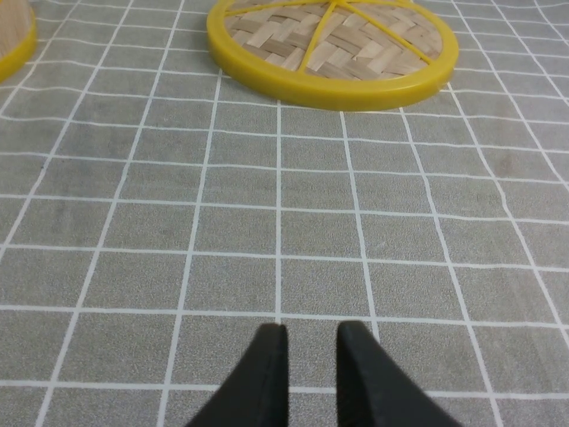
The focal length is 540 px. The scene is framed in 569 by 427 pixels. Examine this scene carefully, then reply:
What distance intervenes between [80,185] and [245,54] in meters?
0.182

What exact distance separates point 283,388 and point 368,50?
1.321 feet

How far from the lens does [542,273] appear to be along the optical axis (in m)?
0.310

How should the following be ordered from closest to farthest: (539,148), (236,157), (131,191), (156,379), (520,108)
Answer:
(156,379) → (131,191) → (236,157) → (539,148) → (520,108)

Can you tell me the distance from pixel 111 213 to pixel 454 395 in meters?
0.211

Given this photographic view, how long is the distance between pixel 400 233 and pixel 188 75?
0.757 feet

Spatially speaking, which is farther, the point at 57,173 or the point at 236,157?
the point at 236,157

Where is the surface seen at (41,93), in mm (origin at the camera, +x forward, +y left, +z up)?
(408, 182, 90)

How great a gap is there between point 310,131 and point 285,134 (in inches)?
0.78

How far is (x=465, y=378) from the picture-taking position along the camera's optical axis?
252 millimetres

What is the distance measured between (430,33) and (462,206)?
8.94 inches

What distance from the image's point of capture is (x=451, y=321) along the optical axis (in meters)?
0.278

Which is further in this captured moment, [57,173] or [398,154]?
[398,154]

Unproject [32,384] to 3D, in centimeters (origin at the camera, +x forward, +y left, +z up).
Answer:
(23.4, 10.9, -7.4)

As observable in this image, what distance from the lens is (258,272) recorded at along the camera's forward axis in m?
0.292

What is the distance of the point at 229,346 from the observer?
25.5 centimetres

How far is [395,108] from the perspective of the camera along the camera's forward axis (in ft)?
1.427

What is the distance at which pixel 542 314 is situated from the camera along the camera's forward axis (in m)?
0.287

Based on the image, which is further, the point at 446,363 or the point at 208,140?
the point at 208,140

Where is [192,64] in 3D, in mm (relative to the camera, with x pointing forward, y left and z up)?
(460, 78, 126)

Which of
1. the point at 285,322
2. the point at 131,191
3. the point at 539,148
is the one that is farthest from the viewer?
the point at 539,148

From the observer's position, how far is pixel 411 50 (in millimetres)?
469

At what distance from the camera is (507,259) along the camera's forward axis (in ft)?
1.037
